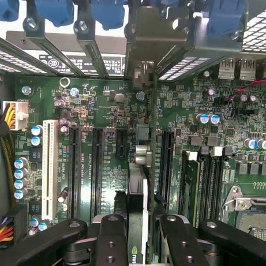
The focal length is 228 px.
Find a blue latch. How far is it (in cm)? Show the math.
Pixel: (53, 3)
Edge pixels: (36, 8), (73, 8)
Size in pixels = 73 - 36 = 37 px
Actual size: about 1.3 cm
Distance from the camera = focal length * actual size / size in pixels = 228 * 1.3 / 37 = 8.0 cm
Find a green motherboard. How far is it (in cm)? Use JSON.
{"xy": [87, 104], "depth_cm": 20.0}
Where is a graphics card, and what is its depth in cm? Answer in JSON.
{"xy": [138, 203], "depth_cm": 12.9}
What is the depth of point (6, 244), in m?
0.181
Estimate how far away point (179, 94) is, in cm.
20.1
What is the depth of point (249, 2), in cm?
9.1
